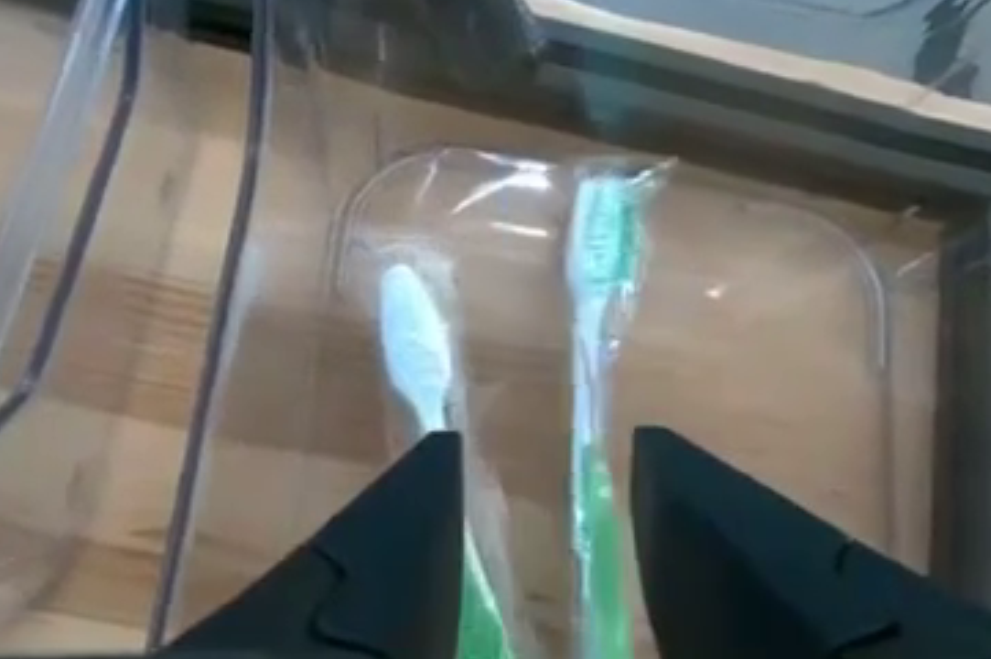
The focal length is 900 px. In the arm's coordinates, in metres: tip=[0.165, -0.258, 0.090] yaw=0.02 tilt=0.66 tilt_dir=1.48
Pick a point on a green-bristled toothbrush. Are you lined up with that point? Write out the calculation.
Green-bristled toothbrush: at (413, 322)
Where the gripper would land if it went straight down: (483, 519)
Gap right in the image ≈ -0.018 m
Gap up in the image ≈ 0.043 m
Image right, in the arm's axes = (cos(yaw), sin(yaw)) = (cos(0.02), sin(0.02)) = (1.000, 0.020)
Image up, in the arm's axes = (-sin(yaw), cos(yaw)) = (-0.020, 1.000)
Move = gap right × image right + gap up × image up = -0.018 × (1.000, 0.020) + 0.043 × (-0.020, 1.000) = (-0.019, 0.043) m
Target = tip + move = (0.165, -0.258) + (-0.019, 0.043) = (0.146, -0.215) m
Distance to move = √((-0.019)² + 0.043²) = 0.047 m
Lined up (within 0.02 m)? 0.047 ≥ 0.02, so no
